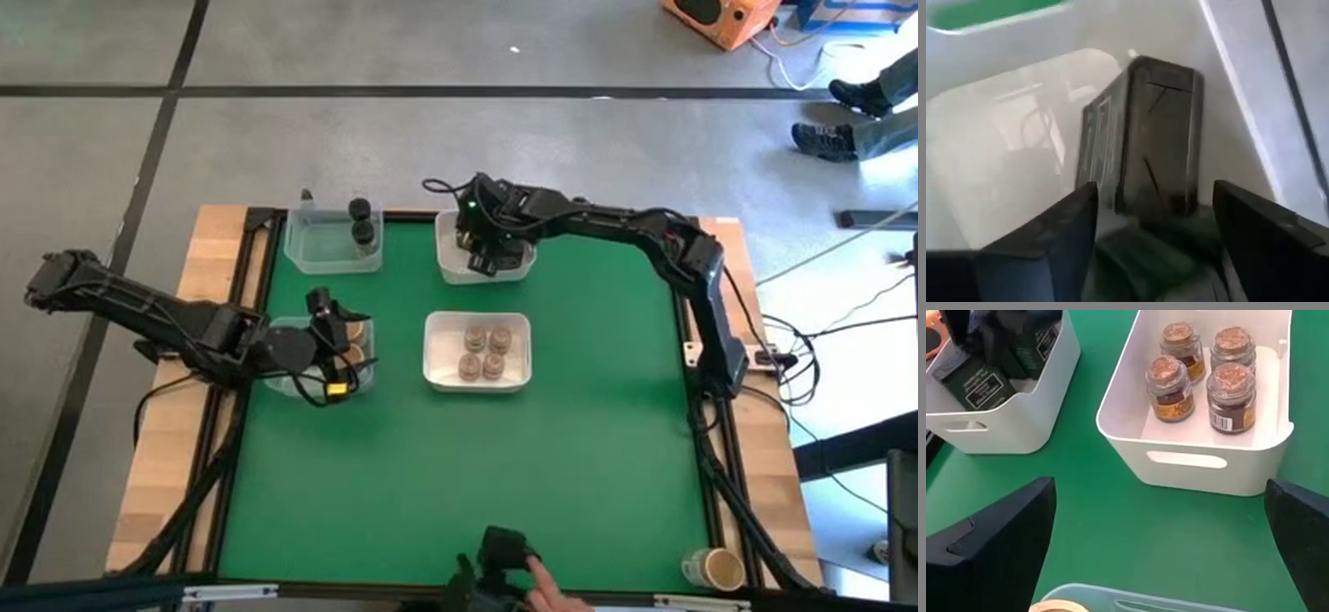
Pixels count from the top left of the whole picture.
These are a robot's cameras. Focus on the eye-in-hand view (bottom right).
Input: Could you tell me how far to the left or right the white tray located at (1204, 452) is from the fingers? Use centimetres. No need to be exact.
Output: 5 cm to the right
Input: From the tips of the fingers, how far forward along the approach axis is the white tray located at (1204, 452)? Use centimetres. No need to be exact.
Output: 12 cm
